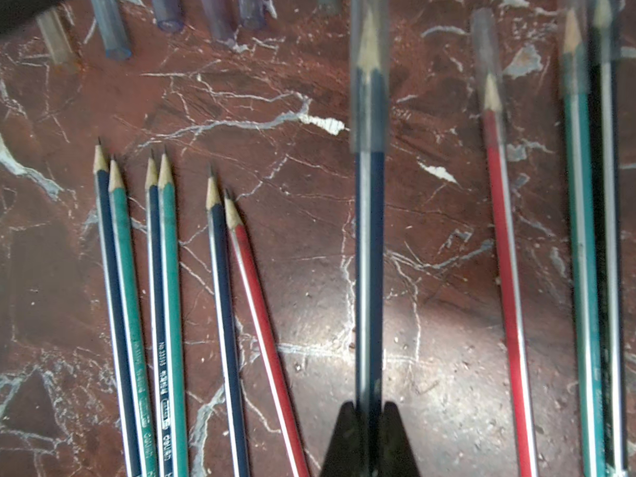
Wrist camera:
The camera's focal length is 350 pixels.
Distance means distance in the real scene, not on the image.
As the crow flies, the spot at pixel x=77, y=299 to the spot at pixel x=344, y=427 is 18.9 centimetres.
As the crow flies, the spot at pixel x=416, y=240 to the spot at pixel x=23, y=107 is 22.2 centimetres.
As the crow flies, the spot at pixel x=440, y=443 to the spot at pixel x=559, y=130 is 13.1 centimetres.
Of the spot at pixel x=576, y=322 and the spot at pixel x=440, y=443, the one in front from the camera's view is the spot at pixel x=576, y=322.
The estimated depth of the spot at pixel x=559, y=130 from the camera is 12.0 centimetres.
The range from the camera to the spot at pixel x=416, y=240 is 14.4 centimetres.
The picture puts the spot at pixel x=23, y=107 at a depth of 21.4 centimetres.
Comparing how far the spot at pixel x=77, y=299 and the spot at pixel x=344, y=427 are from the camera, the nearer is the spot at pixel x=344, y=427.
